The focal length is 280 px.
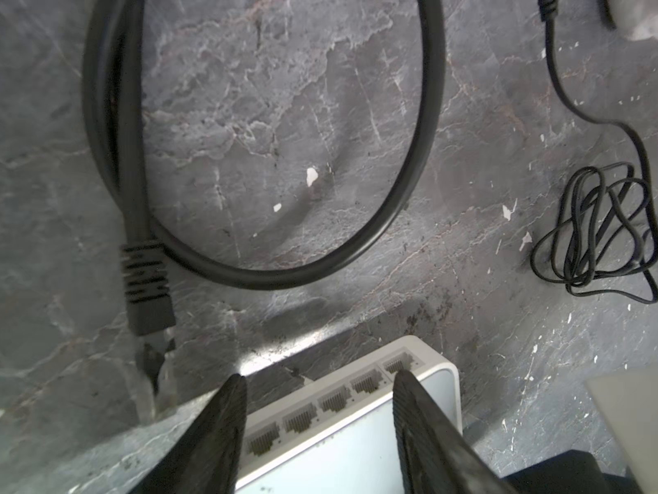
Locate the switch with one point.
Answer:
[332,453]

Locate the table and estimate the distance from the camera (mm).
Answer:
(290, 128), 93 mm

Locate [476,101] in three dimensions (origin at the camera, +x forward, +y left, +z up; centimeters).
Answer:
(12.5, -6.7, 6.2)

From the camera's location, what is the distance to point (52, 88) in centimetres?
6.6

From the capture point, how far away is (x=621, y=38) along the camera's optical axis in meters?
0.16

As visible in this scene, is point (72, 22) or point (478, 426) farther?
point (478, 426)

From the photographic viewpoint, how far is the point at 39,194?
7.0 cm

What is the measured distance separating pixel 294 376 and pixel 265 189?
0.07 meters

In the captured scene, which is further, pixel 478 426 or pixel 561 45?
pixel 478 426

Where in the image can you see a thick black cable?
(114, 128)

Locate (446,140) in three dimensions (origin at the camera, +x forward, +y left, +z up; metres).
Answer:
(0.122, -0.052, 0.044)

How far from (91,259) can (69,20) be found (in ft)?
0.19

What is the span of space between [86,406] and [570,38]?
256 mm

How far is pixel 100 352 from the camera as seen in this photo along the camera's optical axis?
3.28 inches

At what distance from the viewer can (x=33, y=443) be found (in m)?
0.08

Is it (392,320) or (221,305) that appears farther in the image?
(392,320)

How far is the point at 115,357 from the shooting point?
0.280ft

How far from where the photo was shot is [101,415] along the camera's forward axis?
87 millimetres

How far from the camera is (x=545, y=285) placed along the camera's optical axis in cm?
17.7

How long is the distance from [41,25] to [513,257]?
0.673 feet
